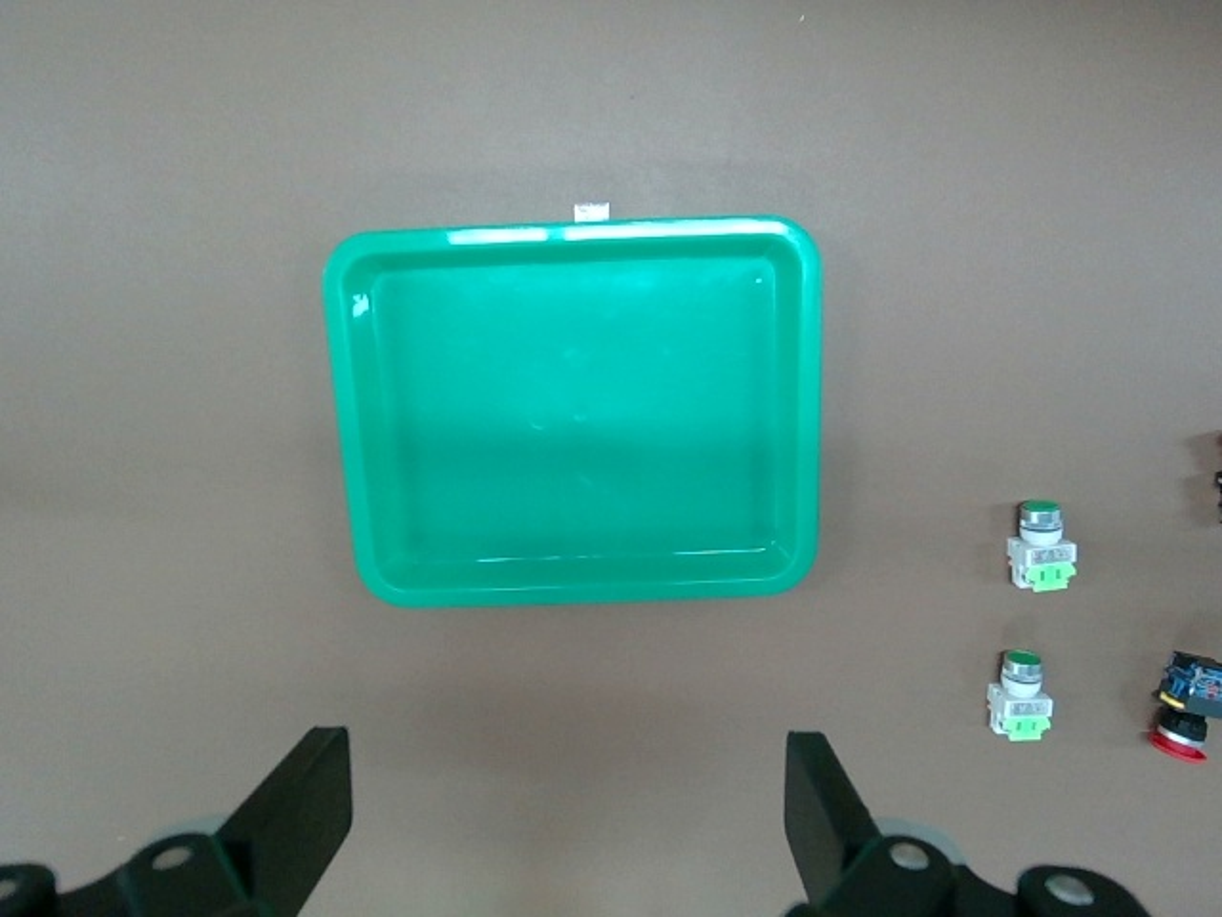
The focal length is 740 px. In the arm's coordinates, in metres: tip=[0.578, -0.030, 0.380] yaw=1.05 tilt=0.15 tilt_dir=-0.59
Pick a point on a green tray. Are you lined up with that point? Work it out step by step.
Green tray: at (579, 402)
Going straight down, the gripper lands at: (607, 425)
Error right in the image ≈ -0.019 m
Error up in the image ≈ 0.018 m
Image right, in the arm's axes = (cos(yaw), sin(yaw)) = (cos(1.05), sin(1.05)) = (0.498, 0.867)
Image up, in the arm's axes = (-sin(yaw), cos(yaw)) = (-0.867, 0.498)
Move = error right × image right + error up × image up = -0.019 × (0.498, 0.867) + 0.018 × (-0.867, 0.498) = (-0.025, -0.008) m
New position = tip + move = (0.578, -0.030) + (-0.025, -0.008) = (0.553, -0.038) m
Distance to move = √((-0.025)² + (-0.008)²) = 0.026 m
Lined up (within 0.02 m)? 0.026 ≥ 0.02, so no
